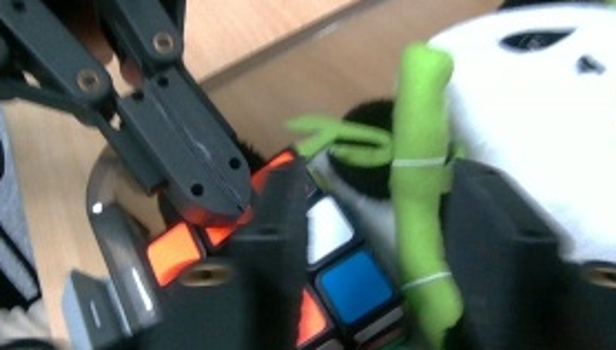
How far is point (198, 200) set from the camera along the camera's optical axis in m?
0.118

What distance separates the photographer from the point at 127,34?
0.441ft

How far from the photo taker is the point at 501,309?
0.076m

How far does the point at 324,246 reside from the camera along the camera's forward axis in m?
0.134

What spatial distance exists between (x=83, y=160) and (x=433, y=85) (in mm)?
295

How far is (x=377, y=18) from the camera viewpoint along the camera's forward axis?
0.210m

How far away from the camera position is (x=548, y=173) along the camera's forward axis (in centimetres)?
15.0

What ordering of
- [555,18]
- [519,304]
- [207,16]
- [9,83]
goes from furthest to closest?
[207,16], [555,18], [9,83], [519,304]

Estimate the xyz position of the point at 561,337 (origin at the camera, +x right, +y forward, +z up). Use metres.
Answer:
(0.038, 0.069, -0.024)

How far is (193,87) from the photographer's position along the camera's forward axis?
0.127m

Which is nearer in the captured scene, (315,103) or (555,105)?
(555,105)

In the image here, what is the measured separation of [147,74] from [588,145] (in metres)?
0.135

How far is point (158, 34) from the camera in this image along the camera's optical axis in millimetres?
128

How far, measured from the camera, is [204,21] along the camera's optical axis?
445mm

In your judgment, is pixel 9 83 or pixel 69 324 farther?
pixel 69 324

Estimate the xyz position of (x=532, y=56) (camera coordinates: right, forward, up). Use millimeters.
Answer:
(82, 170, 43)

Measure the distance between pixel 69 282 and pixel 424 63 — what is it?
0.459ft

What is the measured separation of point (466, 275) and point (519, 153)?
0.252 feet

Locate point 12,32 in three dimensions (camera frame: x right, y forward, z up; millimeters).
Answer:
(-70, 117, 34)

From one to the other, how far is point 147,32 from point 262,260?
83 mm

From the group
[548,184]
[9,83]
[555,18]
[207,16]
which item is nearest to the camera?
[9,83]

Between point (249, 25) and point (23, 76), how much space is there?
326 millimetres

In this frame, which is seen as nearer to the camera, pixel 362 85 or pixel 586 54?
pixel 586 54
